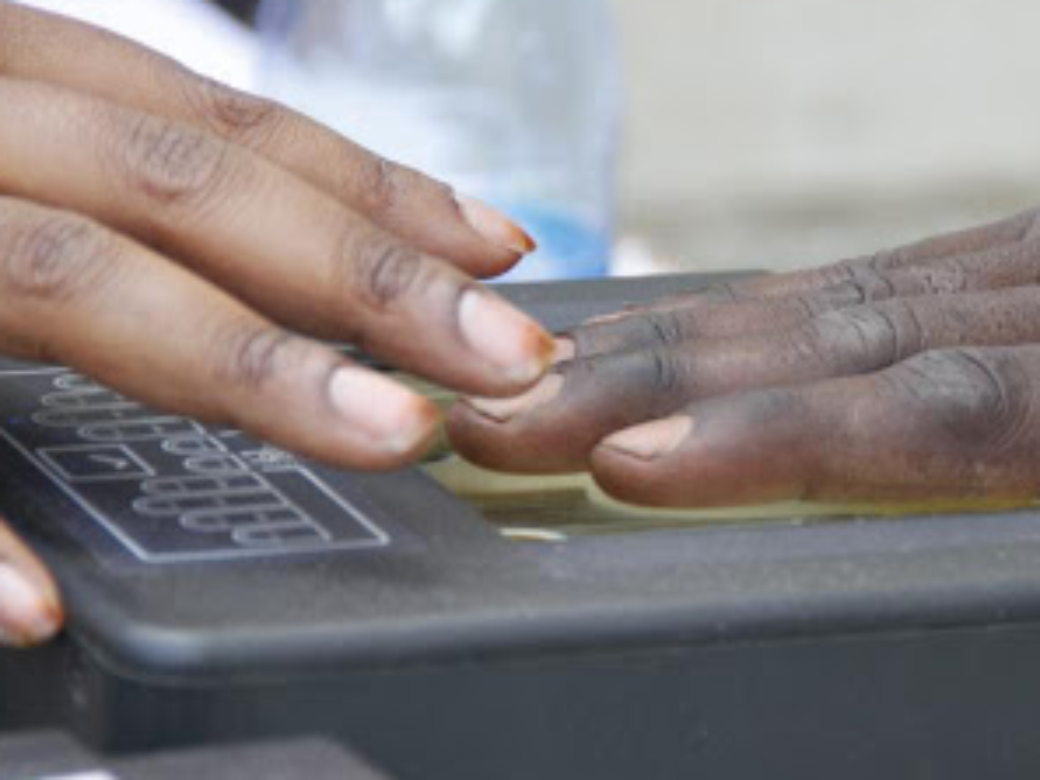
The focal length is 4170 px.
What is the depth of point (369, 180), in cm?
55.9
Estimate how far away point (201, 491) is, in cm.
49.9
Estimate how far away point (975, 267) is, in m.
0.61
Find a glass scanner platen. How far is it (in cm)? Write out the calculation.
Position in the image: (611, 512)
Endpoints: (421, 470), (1031, 505)
Size in the image = sqrt((1031 - 421)**2 + (505 - 470)**2) = 611 px
Actual size ~ 7.7 cm
Depth = focal length * actual size / size in the image = 4170 * 7.7 / 611 = 52.6 cm
